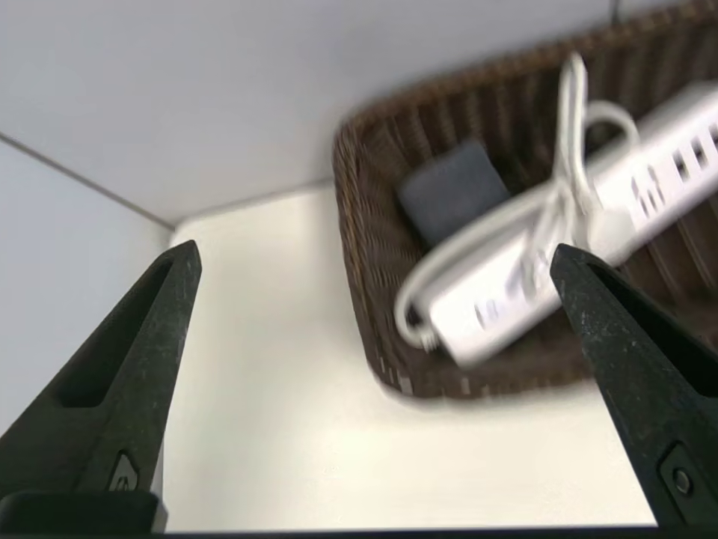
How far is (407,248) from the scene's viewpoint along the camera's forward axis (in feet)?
1.148

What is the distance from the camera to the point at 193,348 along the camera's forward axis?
0.445 metres

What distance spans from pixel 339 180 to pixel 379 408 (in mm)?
179

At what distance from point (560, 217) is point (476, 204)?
0.055 meters

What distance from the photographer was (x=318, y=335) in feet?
1.343

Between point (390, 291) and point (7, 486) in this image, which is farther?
point (390, 291)

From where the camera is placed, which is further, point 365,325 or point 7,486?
point 365,325

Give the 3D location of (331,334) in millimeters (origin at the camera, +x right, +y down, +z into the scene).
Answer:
(-23, 54, 405)

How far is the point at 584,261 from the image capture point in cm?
11.4

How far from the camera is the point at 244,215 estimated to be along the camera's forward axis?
0.471 metres

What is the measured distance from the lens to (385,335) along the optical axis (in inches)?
11.20

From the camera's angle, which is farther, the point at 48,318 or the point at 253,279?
the point at 253,279

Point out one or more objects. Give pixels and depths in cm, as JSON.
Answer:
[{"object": "power strip", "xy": [612, 217], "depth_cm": 28.7}, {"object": "dark grey towel", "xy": [450, 187], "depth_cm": 32.3}]

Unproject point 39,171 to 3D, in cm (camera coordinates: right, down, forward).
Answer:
(-24.0, -7.4, 35.0)

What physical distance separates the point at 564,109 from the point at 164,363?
0.927 ft

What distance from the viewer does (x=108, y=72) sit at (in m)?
0.289

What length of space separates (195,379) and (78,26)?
29.3 cm

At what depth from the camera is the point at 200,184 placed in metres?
0.423
